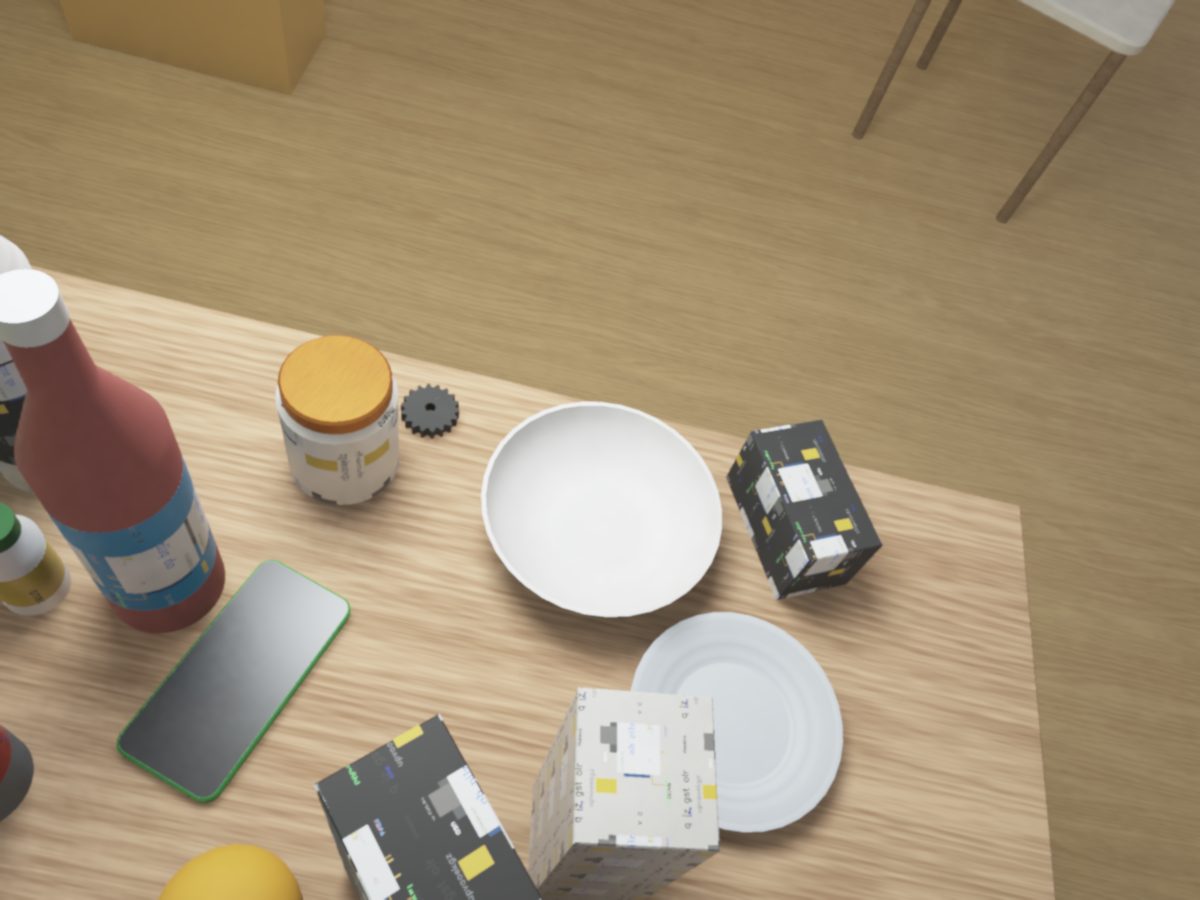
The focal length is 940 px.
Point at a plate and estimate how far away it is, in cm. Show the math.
Position in the image: (753, 714)
Edges: (687, 619), (810, 808)
Size in pixels = √((810 − 687)² + (808 − 619)²) = 225 px
True size ≈ 15.1 cm
Distance = focal length × true size / size in pixels = 940 × 15.1 / 225 = 63.1 cm
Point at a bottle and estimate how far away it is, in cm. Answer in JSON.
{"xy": [107, 468], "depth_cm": 48.0}
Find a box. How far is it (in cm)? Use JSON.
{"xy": [624, 796], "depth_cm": 43.4}
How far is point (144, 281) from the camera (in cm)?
164.1
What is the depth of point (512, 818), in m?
0.614
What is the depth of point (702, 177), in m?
2.033
